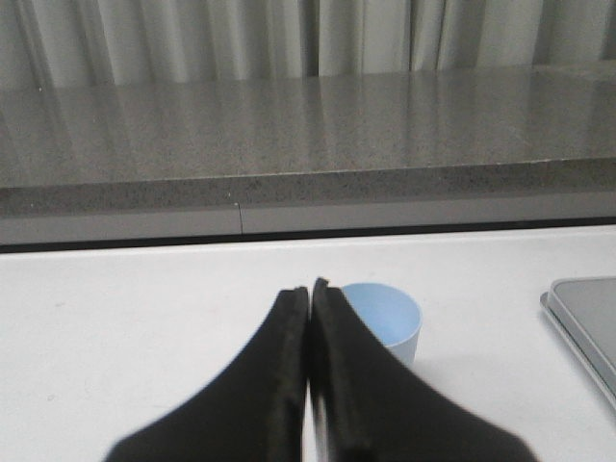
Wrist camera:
Say how far the scale at (581, 322) is from the spot at pixel (199, 385). About 32.4cm
How far away from the viewer does the spot at pixel (334, 289) sit? About 12.1cm
Depth to the spot at pixel (150, 241), please. About 62.3cm
What is the distance between the camera and the cup at (383, 317)? About 38.7cm
Tell me the distance from the camera to the spot at pixel (199, 385). About 40.3cm
